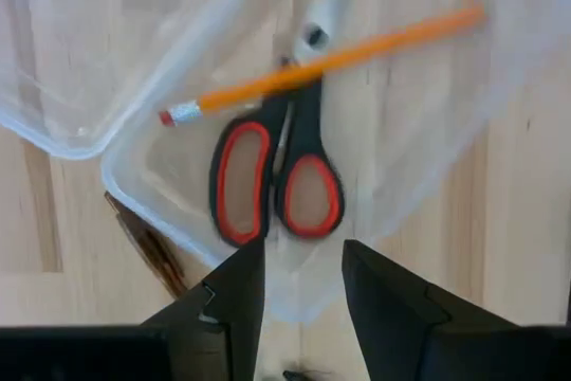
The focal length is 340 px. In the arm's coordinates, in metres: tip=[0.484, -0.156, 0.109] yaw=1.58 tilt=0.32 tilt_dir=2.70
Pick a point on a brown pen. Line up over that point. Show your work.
Brown pen: at (149, 249)
Going straight down, the gripper lands at: (270, 217)
Offset right in the picture ~ -0.068 m
Offset up in the picture ~ -0.016 m
Picture right, in the arm's axes = (cos(yaw), sin(yaw)) = (cos(1.58), sin(1.58)) = (-0.009, 1.000)
Picture up, in the arm's axes = (-sin(yaw), cos(yaw)) = (-1.000, -0.009)
Move = offset right * picture right + offset up * picture up = -0.068 * (-0.009, 1.000) + (-0.016) * (-1.000, -0.009) = (0.017, -0.068) m
Goal = tip + move = (0.484, -0.156) + (0.017, -0.068) = (0.501, -0.224) m
Distance to move = sqrt(0.017**2 + (-0.068)**2) = 0.070 m
Lined up before moving (within 0.02 m)? 0.070 >= 0.02, so no
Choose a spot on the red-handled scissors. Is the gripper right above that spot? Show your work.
Red-handled scissors: at (276, 181)
Going straight down, the gripper lands at: (270, 217)
Offset right in the picture ~ 0.003 m
Offset up in the picture ~ 0.021 m
Picture right, in the arm's axes = (cos(yaw), sin(yaw)) = (cos(1.58), sin(1.58)) = (-0.009, 1.000)
Picture up, in the arm's axes = (-sin(yaw), cos(yaw)) = (-1.000, -0.009)
Move = offset right * picture right + offset up * picture up = 0.003 * (-0.009, 1.000) + 0.021 * (-1.000, -0.009) = (-0.021, 0.003) m
Goal = tip + move = (0.484, -0.156) + (-0.021, 0.003) = (0.463, -0.153) m
Distance to move = sqrt((-0.021)**2 + 0.003**2) = 0.021 m
Lined up (within 0.02 m)? 0.021 >= 0.02, so no
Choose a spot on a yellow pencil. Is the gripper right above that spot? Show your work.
Yellow pencil: at (324, 64)
Going straight down, the gripper lands at: (270, 217)
Offset right in the picture ~ 0.030 m
Offset up in the picture ~ 0.086 m
Picture right, in the arm's axes = (cos(yaw), sin(yaw)) = (cos(1.58), sin(1.58)) = (-0.009, 1.000)
Picture up, in the arm's axes = (-sin(yaw), cos(yaw)) = (-1.000, -0.009)
Move = offset right * picture right + offset up * picture up = 0.030 * (-0.009, 1.000) + 0.086 * (-1.000, -0.009) = (-0.086, 0.029) m
Goal = tip + move = (0.484, -0.156) + (-0.086, 0.029) = (0.398, -0.127) m
Distance to move = sqrt((-0.086)**2 + 0.029**2) = 0.091 m
Lined up (within 0.02 m)? 0.091 >= 0.02, so no
